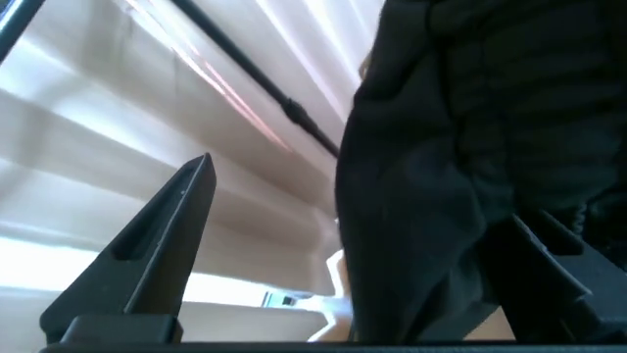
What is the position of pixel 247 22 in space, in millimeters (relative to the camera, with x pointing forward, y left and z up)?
(761, 152, 375)

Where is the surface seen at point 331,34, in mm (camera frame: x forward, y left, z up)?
(1035, -67, 468)

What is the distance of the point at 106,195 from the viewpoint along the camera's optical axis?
57.9 cm

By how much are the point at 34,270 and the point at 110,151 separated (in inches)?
8.62

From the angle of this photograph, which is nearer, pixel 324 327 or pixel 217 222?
pixel 217 222

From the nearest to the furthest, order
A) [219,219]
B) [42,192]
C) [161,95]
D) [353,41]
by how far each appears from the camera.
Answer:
[42,192]
[161,95]
[219,219]
[353,41]

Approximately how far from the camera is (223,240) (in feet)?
2.74

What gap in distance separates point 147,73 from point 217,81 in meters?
0.17

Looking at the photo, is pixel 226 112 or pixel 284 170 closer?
pixel 226 112

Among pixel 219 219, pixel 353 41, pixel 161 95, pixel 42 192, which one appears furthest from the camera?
pixel 353 41

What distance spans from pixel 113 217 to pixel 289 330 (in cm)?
76.5

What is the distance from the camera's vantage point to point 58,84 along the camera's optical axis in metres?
0.49

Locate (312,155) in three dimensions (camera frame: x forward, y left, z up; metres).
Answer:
(1.055, -0.004, 0.076)

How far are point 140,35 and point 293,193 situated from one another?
659 millimetres

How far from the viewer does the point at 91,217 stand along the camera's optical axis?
1.838 feet

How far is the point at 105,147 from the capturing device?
55.6 centimetres

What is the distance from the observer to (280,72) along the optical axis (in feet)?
2.94

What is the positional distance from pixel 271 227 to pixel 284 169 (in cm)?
18.6

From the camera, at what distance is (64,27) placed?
1.590ft

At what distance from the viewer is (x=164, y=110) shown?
0.65 metres

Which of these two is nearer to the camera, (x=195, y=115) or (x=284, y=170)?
(x=195, y=115)

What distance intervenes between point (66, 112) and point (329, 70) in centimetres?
79.4

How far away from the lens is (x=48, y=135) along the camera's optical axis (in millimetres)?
491
